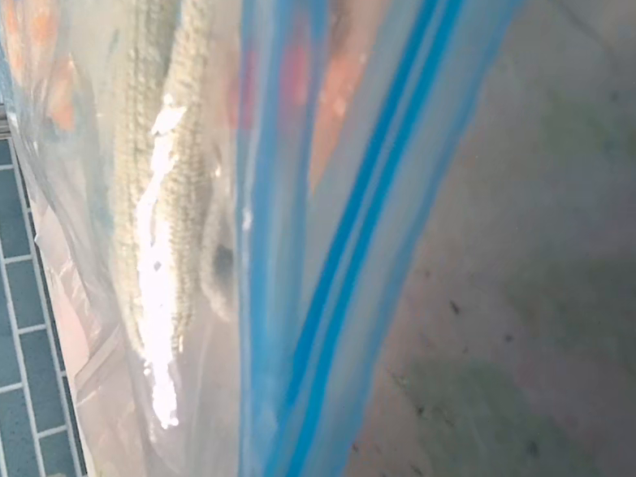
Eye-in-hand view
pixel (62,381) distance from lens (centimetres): 67
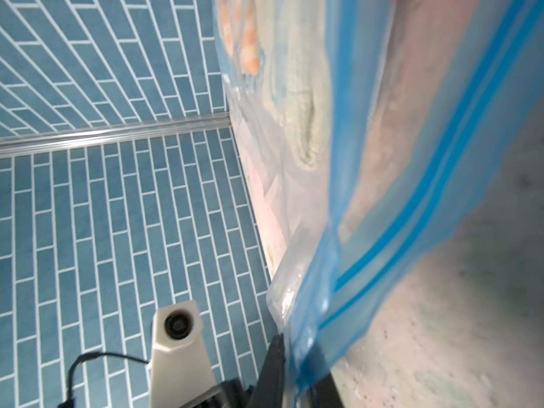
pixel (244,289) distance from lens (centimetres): 65
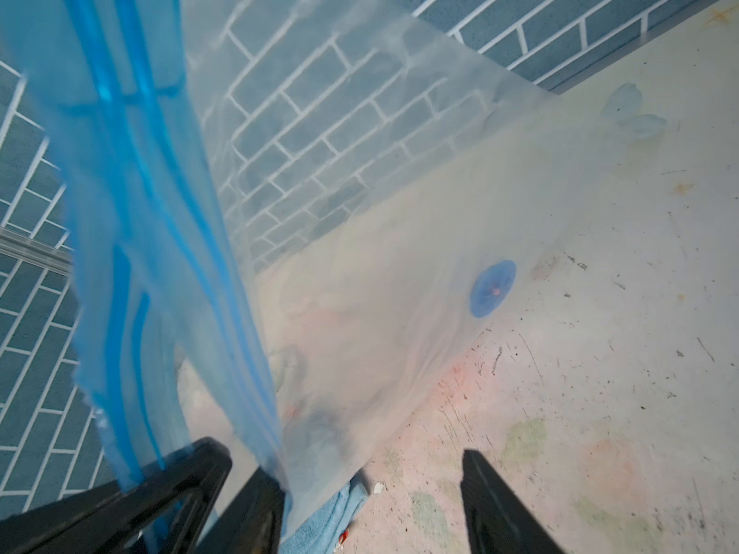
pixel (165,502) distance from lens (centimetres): 10
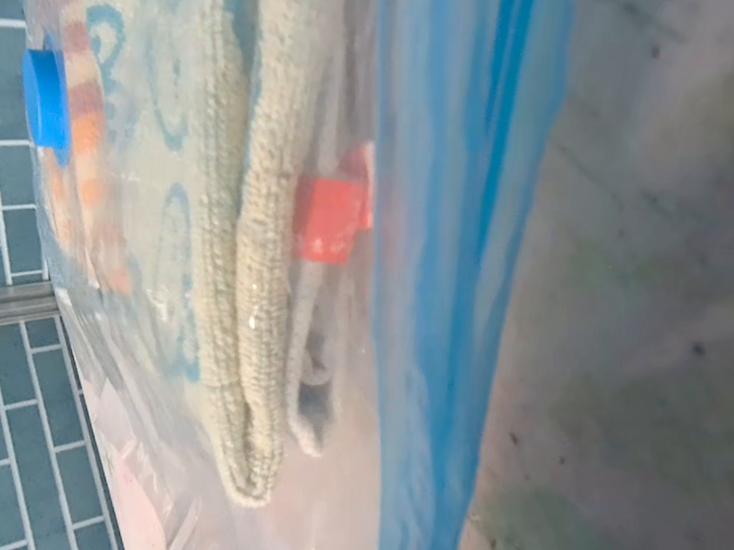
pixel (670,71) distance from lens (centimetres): 8
